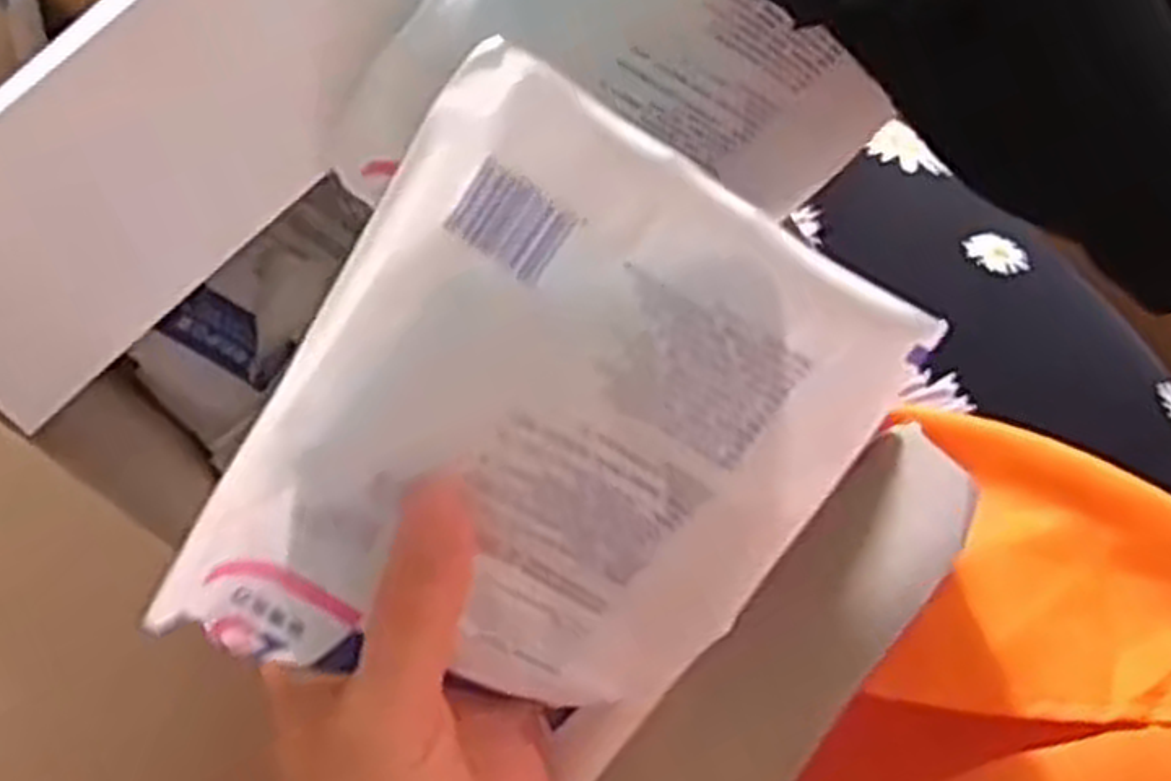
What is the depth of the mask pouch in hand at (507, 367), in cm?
28.8
